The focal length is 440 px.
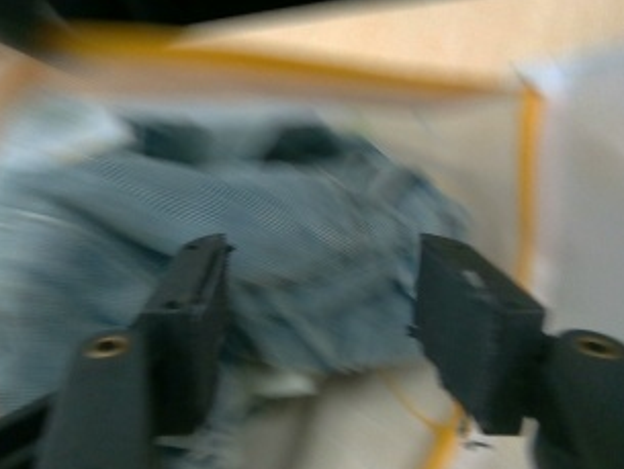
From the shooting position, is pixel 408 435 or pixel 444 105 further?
pixel 444 105

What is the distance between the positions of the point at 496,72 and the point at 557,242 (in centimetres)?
14.8

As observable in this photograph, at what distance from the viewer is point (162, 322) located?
0.072m

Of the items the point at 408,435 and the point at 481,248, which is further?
the point at 481,248

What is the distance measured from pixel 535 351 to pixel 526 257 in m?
0.153

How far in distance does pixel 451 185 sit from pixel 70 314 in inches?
7.87

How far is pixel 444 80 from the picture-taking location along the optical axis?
317 mm

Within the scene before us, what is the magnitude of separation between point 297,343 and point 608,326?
124 mm

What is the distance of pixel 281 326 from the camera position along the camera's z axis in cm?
17.0

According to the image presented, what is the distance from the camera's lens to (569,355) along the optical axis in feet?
0.224

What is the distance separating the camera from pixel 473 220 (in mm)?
231

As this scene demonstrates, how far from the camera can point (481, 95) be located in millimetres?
295

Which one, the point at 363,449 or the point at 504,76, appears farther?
the point at 504,76

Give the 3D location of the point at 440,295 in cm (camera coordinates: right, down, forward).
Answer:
(2.6, 1.2, 9.1)

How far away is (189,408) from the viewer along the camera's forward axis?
7.4cm

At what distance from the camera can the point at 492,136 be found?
26.7 centimetres

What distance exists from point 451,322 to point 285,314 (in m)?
0.092

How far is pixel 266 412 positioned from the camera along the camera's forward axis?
191 mm

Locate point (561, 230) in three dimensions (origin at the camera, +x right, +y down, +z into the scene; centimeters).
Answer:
(11.7, -0.2, 21.4)

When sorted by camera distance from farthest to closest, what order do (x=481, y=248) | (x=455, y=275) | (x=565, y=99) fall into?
(x=565, y=99) → (x=481, y=248) → (x=455, y=275)

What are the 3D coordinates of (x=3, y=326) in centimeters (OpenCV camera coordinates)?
(-9.6, 2.9, 13.0)

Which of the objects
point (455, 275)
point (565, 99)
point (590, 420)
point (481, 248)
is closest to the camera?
point (590, 420)

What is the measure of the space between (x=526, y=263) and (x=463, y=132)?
0.102 metres
